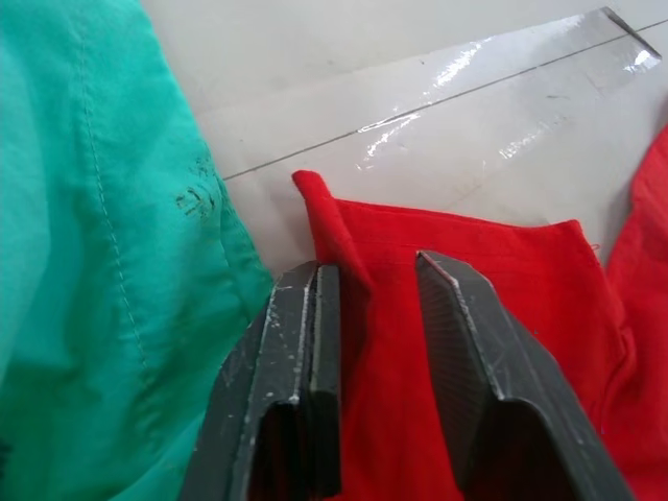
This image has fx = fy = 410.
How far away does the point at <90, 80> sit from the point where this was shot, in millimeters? 94 millimeters.
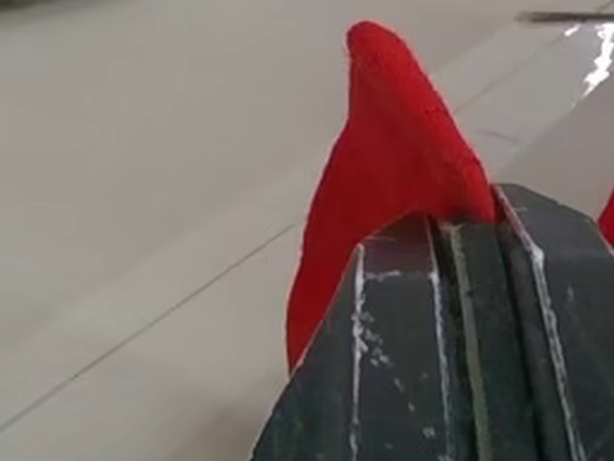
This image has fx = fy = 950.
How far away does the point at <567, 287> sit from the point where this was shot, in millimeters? 69 millimeters.
